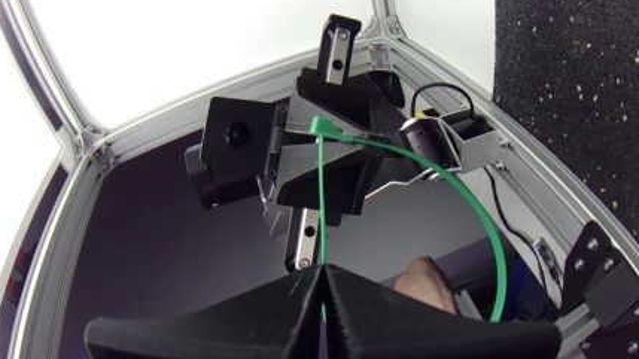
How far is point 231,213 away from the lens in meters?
1.727

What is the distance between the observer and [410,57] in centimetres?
60.3

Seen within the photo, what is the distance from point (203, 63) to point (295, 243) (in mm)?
608

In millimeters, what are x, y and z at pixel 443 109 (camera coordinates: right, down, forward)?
(213, -122, 550)

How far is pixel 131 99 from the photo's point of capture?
675mm

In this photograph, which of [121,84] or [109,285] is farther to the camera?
[109,285]

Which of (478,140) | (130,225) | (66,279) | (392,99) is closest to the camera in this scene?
(478,140)

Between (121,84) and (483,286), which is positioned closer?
(121,84)

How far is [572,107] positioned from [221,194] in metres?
0.350

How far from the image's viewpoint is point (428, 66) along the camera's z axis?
545mm

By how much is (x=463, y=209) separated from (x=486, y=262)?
29.5cm

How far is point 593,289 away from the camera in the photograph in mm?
220

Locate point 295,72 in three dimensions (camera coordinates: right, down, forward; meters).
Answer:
(-0.052, -0.233, 0.708)

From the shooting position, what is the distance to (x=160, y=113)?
0.686 meters

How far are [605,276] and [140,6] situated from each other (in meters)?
0.846

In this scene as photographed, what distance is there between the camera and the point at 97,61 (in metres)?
0.596

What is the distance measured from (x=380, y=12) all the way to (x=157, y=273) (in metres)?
1.569

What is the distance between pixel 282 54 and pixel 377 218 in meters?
1.067

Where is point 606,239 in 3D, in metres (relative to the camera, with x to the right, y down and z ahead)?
(0.278, 0.057, 0.236)

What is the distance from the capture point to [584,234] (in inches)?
10.54

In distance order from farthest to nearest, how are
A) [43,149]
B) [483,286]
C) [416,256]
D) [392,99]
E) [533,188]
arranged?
1. [483,286]
2. [416,256]
3. [392,99]
4. [43,149]
5. [533,188]

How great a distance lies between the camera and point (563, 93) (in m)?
0.278

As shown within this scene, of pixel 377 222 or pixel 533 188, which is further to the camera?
pixel 377 222
